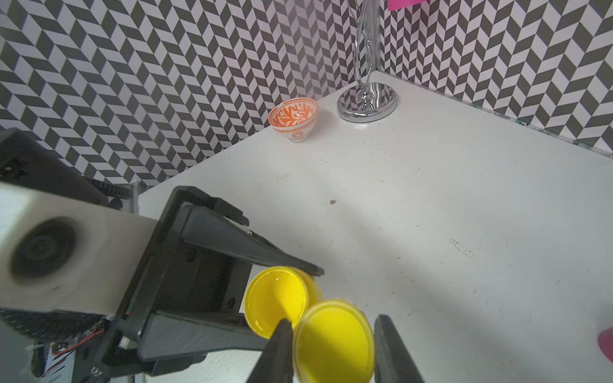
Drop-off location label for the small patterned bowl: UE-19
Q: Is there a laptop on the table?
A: No
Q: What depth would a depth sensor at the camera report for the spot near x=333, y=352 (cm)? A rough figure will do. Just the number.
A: 9
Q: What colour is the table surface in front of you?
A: White
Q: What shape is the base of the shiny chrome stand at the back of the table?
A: Round
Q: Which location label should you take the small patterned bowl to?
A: UE-19
